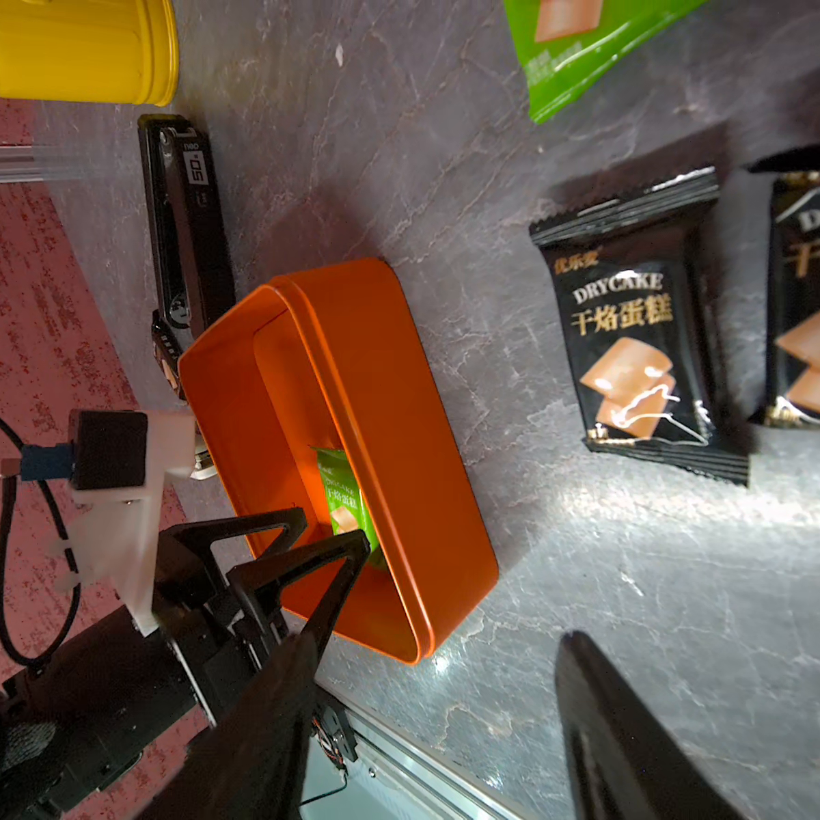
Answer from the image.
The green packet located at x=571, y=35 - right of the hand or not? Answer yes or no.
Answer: Yes
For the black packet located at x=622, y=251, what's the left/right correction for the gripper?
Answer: 5.6cm right
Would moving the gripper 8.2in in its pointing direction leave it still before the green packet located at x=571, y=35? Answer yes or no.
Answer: No
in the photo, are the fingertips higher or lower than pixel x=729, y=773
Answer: Higher
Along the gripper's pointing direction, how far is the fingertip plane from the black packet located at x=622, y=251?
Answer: 7.9cm
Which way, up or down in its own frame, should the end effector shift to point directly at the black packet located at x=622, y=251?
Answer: Up
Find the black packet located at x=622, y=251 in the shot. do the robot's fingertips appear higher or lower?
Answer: Lower
